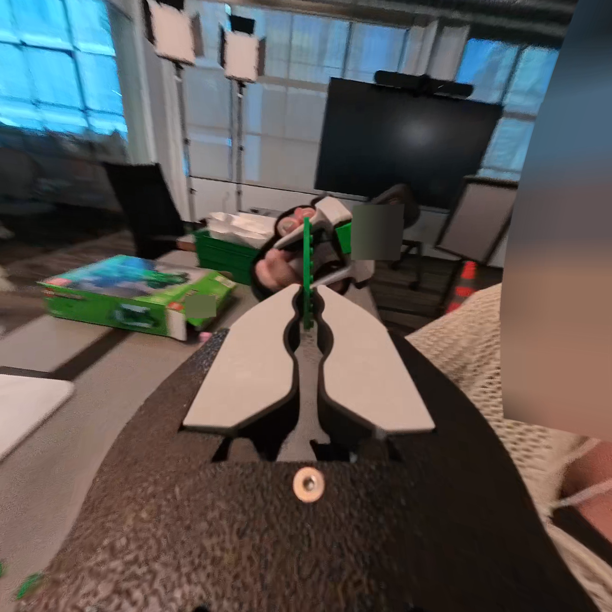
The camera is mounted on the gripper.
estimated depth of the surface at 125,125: 348.1 centimetres.
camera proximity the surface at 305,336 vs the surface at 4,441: The surface at 4,441.
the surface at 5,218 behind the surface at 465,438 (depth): 255.8 centimetres.
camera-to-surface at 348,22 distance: 320.6 centimetres.
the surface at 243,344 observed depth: 8.9 centimetres.
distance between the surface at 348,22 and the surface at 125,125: 318.4 centimetres.
